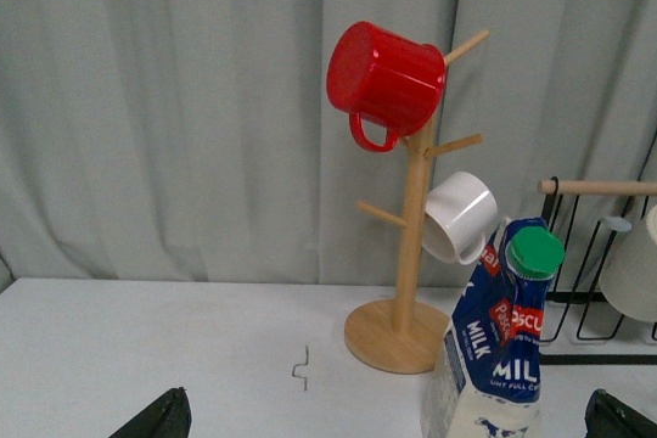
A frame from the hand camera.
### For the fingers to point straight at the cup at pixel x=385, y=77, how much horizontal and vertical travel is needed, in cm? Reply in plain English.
That's 2.8 centimeters to the right and 2.8 centimeters up.

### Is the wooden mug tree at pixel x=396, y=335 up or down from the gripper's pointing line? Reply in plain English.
In the gripper frame, pointing straight at the wooden mug tree at pixel x=396, y=335 requires the gripper to move down.

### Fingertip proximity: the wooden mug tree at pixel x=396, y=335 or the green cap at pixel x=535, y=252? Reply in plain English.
The green cap is nearest.

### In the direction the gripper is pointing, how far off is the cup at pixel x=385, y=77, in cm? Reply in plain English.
30.2 centimeters ahead.

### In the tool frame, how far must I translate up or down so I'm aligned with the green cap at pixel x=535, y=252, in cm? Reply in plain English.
The gripper's vertical error to the green cap at pixel x=535, y=252, expressed in its own frame, is 5.3 centimeters down.

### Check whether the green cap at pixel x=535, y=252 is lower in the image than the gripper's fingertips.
No.

